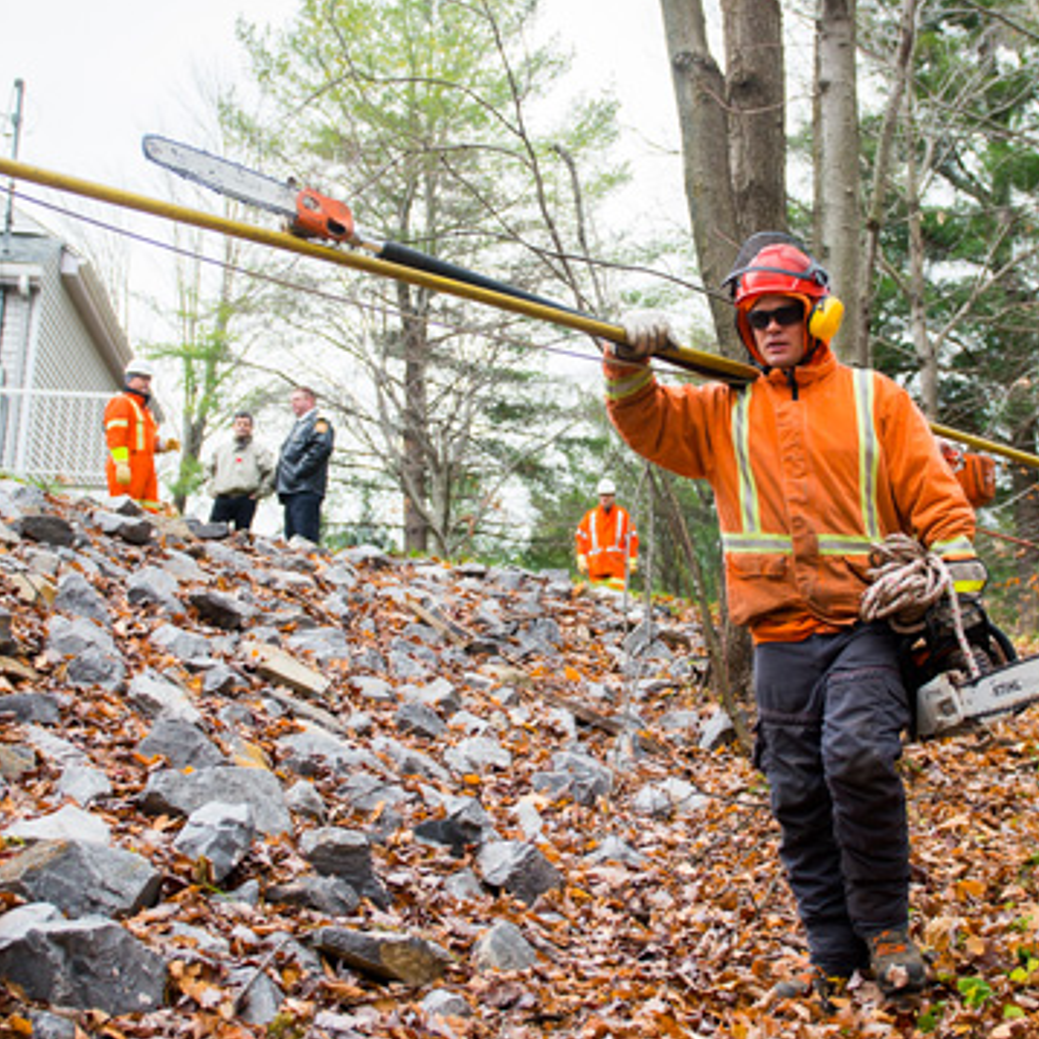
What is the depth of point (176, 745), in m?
5.359
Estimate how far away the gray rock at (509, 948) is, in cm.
444.1
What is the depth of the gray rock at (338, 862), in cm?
468.8
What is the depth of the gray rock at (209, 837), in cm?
449.6
